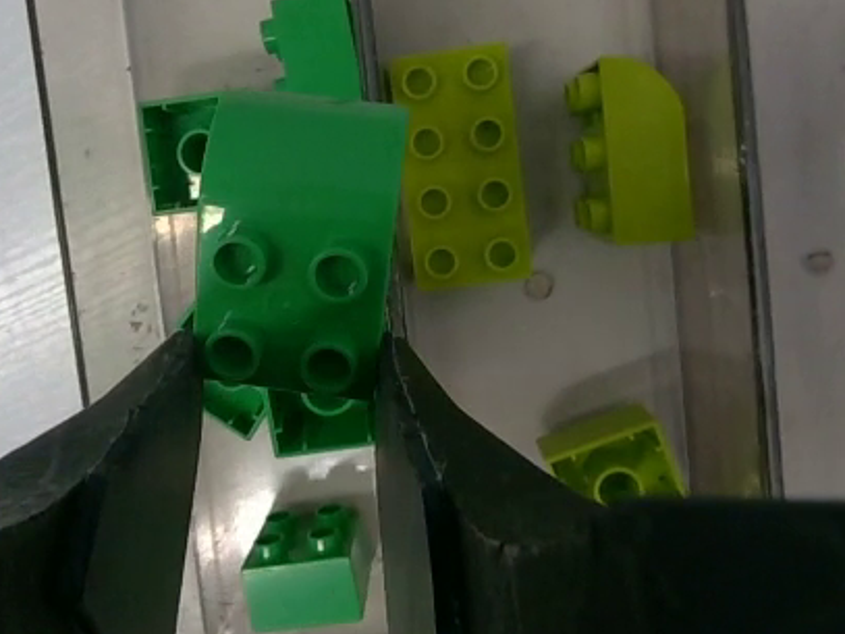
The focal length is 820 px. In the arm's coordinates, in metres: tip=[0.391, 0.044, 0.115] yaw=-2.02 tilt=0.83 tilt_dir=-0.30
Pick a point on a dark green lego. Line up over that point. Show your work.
Dark green lego: pixel (297, 248)
Spot straight below the gripper: (288, 354)
Offset right in the picture ≈ 0.004 m
Offset up in the picture ≈ 0.020 m
Picture right, in the arm's axes = (cos(yaw), sin(yaw)) = (cos(-2.02), sin(-2.02)) = (-0.434, -0.901)
Picture up, in the arm's axes = (-sin(yaw), cos(yaw)) = (0.901, -0.434)
Move = offset right × picture right + offset up × picture up = 0.004 × (-0.434, -0.901) + 0.020 × (0.901, -0.434) = (0.016, -0.012) m
New position = tip + move = (0.391, 0.044) + (0.016, -0.012) = (0.407, 0.032) m
Distance to move = √(0.016² + (-0.012)²) = 0.02000 m
Lined up before the move (within 0.02 m)? 0.02000 ≥ 0.02, so no
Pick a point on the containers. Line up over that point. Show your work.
Containers: pixel (55, 134)
Spot straight below the gripper: (288, 354)
Offset right in the picture ≈ -0.065 m
Offset up in the picture ≈ 0.044 m
Picture right, in the arm's axes = (cos(yaw), sin(yaw)) = (cos(-2.02), sin(-2.02)) = (-0.434, -0.901)
Picture up, in the arm's axes = (-sin(yaw), cos(yaw)) = (0.901, -0.434)
Move = offset right × picture right + offset up × picture up = -0.065 × (-0.434, -0.901) + 0.044 × (0.901, -0.434) = (0.068, 0.039) m
New position = tip + move = (0.391, 0.044) + (0.068, 0.039) = (0.459, 0.083) m
Distance to move = √(0.068² + 0.039²) = 0.078 m
Lined up before the move (within 0.02 m)? 0.078 ≥ 0.02, so no
